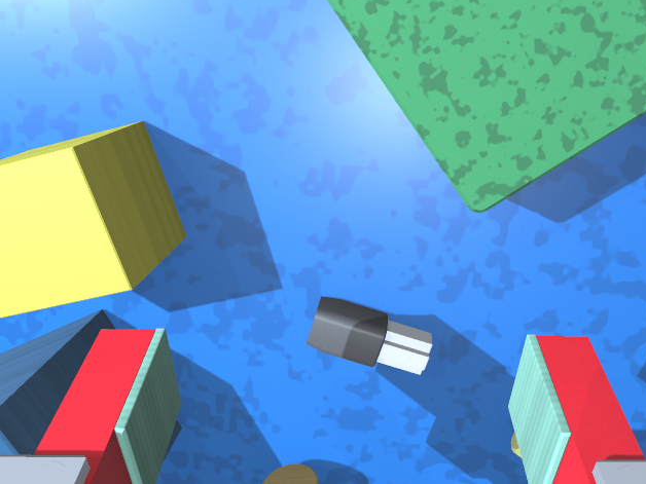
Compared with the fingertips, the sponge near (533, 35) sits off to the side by 4.1 cm to the right.
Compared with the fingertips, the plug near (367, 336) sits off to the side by 0.5 cm to the right.
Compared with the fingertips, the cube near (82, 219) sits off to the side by 6.4 cm to the left.
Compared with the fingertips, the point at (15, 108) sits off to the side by 10.0 cm to the left.
